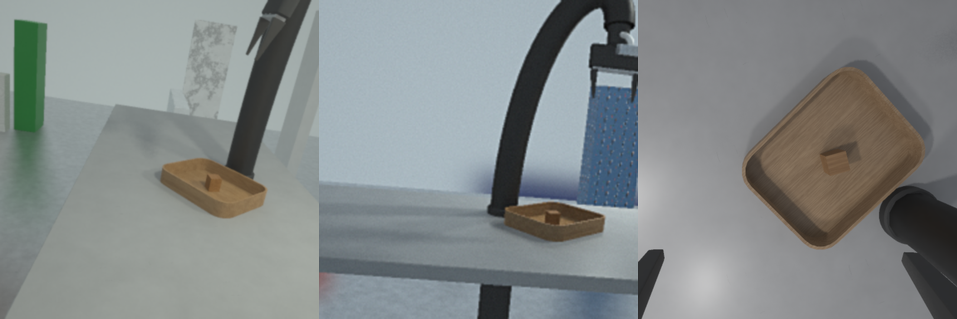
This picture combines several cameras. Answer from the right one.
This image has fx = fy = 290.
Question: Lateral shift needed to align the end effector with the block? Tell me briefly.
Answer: Seen from the wrist camera, the block is offset from the fingertips by 0.098m right.

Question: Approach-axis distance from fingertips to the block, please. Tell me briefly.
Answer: The remaining forward travel before the fingers are even with the block is 0.287m.

